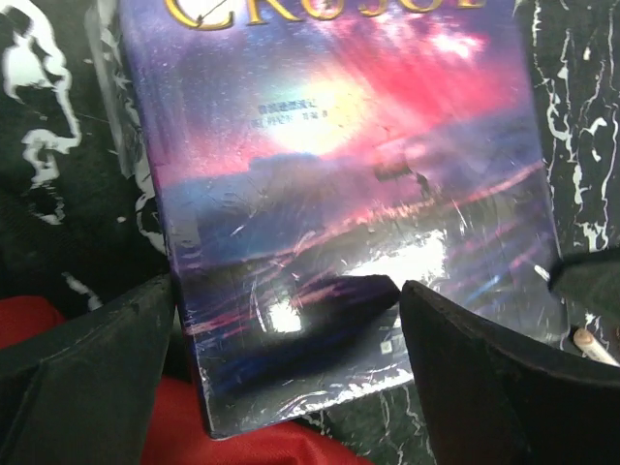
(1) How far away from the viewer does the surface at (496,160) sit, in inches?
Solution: 6.6 inches
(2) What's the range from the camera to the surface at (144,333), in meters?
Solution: 0.115 meters
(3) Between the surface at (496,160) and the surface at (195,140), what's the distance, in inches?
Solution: 4.5 inches
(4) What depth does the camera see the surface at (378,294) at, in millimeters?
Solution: 150 millimeters
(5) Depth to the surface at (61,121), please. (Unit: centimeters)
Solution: 16.5 centimeters
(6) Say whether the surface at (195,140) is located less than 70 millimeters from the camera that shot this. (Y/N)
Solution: N
